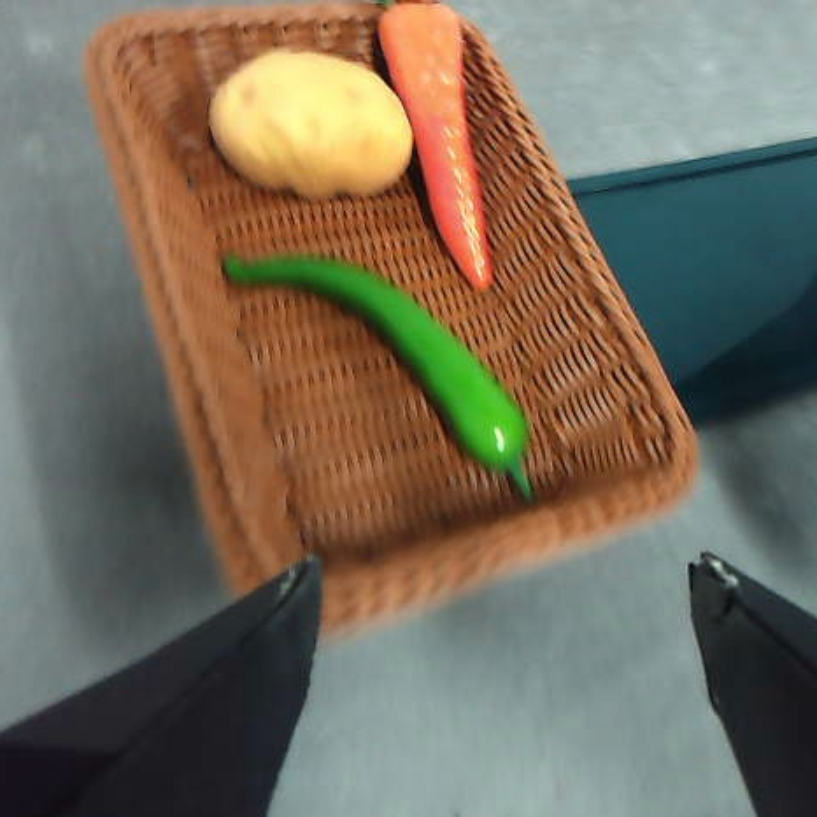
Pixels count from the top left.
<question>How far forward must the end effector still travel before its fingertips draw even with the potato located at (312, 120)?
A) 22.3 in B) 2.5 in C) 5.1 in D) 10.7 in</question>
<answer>D)</answer>
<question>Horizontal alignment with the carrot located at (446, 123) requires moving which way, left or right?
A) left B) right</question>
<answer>A)</answer>
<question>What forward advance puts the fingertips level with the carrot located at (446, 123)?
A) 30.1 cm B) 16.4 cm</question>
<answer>A)</answer>
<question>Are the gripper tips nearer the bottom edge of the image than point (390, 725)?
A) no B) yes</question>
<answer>A)</answer>
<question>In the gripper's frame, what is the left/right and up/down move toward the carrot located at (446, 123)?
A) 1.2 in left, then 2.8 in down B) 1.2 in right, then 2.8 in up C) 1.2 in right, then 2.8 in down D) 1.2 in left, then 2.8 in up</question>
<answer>D)</answer>
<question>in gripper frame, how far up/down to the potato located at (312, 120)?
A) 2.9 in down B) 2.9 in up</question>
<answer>B)</answer>
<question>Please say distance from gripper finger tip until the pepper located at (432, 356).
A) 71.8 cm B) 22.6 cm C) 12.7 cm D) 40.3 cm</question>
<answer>B)</answer>
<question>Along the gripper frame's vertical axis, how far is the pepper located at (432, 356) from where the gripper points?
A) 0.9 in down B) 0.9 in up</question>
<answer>A)</answer>
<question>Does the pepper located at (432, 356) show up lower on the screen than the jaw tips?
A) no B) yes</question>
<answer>A)</answer>
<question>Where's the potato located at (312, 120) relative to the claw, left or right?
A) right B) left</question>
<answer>B)</answer>
